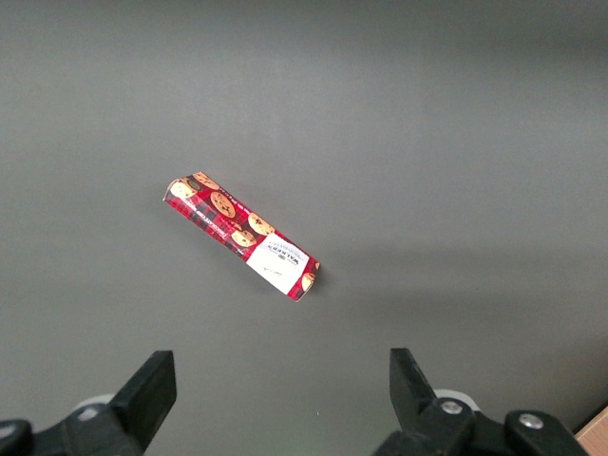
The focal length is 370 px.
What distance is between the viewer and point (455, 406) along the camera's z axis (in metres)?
0.097

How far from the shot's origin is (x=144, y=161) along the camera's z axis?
545 mm

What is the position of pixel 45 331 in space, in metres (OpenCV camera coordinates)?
(-0.430, 0.161, 0.602)

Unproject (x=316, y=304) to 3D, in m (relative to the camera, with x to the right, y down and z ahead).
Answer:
(0.016, 0.115, 0.595)

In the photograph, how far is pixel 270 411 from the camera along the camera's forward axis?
0.642 m

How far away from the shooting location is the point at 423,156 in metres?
0.543

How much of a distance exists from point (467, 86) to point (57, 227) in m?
0.645

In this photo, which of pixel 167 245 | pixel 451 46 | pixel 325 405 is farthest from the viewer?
pixel 325 405

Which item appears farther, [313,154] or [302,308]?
[302,308]

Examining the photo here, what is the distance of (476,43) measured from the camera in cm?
50.7

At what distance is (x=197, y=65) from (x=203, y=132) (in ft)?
0.302

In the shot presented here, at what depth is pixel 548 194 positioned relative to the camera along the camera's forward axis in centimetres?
55.5

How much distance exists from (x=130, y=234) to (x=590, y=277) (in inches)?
28.70

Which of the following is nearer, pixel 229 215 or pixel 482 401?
pixel 229 215

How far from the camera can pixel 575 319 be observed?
0.599m

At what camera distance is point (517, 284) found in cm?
58.7

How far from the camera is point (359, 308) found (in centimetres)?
59.8

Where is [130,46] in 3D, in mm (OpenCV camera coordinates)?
(-246, -261, 510)

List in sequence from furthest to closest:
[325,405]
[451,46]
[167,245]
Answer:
[325,405]
[167,245]
[451,46]

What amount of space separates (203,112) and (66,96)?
198 millimetres

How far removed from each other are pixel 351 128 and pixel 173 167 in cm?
26.9

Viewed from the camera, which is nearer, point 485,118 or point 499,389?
point 485,118

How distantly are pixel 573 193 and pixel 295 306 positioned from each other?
1.522 ft
